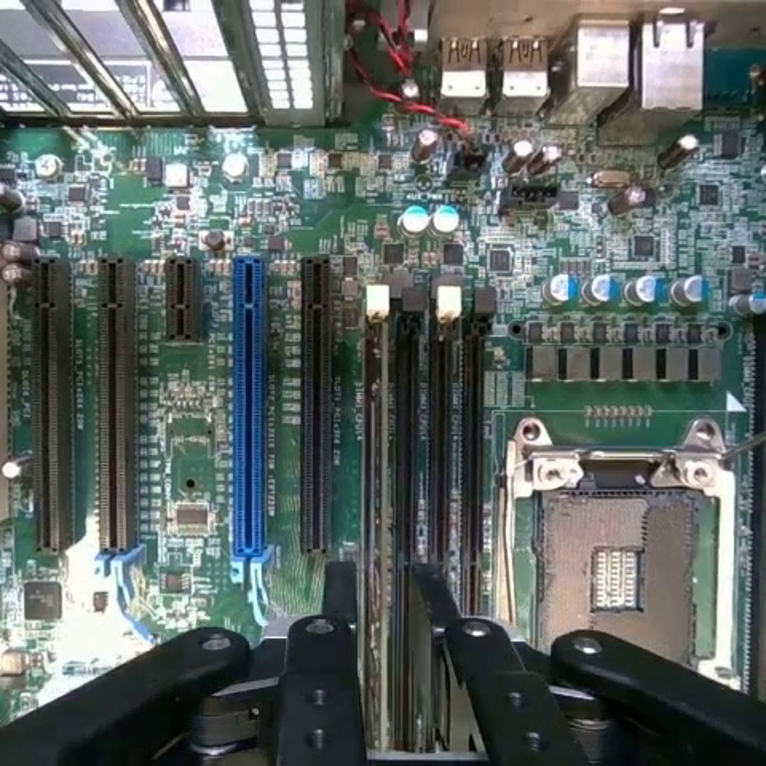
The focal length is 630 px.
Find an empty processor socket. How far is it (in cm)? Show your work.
Position in the image: (616, 567)
Edges: (538, 564), (692, 578)
Size in pixels = sqrt((692 - 538)^2 + (578 - 564)^2) = 155 px
Real size: about 5.0 cm
Distance from the camera = focal length * real size / size in pixels = 630 * 5.0 / 155 = 20.3 cm
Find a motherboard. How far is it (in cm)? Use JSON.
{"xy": [213, 479], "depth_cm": 19.9}
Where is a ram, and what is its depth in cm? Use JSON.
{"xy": [383, 479], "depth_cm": 19.7}
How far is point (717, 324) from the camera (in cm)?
19.9
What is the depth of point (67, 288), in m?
0.195
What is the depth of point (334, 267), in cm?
19.8
